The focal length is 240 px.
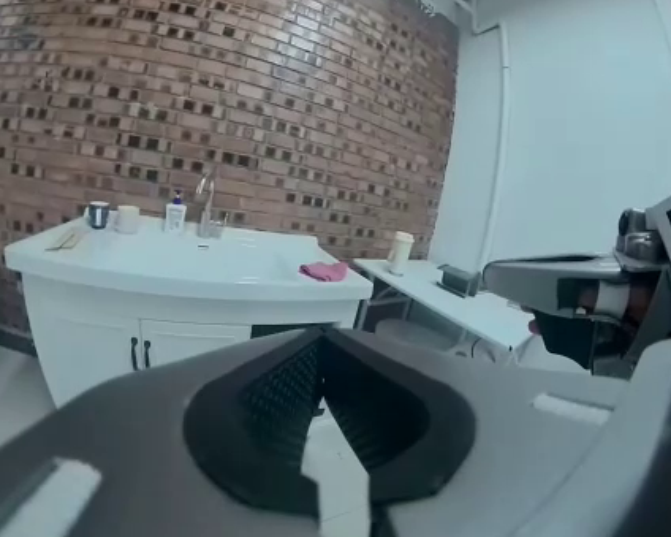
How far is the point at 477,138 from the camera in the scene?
1.251m

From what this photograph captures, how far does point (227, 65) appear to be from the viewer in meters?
0.692

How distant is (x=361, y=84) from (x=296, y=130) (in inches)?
17.72

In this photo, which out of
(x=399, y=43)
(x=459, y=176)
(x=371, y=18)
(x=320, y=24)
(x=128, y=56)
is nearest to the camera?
(x=128, y=56)

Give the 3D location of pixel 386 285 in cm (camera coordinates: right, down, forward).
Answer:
(28.4, 10.0, 133.4)

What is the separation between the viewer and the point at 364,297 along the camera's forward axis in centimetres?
75.7

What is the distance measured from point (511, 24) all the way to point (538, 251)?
1.476 m

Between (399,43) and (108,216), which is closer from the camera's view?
(108,216)

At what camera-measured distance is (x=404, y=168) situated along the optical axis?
1.286 metres

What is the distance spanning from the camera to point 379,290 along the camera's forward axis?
4.348 ft

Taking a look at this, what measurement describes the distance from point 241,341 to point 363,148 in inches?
40.65

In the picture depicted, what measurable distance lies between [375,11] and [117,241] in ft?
5.453

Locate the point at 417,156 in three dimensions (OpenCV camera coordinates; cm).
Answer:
(50.7, -66.6, 130.5)

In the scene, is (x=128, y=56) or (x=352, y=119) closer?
(x=128, y=56)

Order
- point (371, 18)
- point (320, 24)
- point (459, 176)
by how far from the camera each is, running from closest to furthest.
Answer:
point (320, 24) → point (371, 18) → point (459, 176)

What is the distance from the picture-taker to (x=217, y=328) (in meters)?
0.613

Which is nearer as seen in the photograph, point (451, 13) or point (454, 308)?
point (454, 308)

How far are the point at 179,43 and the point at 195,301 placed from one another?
989mm

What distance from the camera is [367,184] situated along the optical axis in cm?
120.7

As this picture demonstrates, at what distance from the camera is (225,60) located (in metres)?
0.680

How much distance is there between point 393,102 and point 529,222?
0.991 m

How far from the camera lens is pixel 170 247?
69.0 centimetres

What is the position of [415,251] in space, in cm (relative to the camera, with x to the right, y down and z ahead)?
(53.0, -10.5, 155.2)
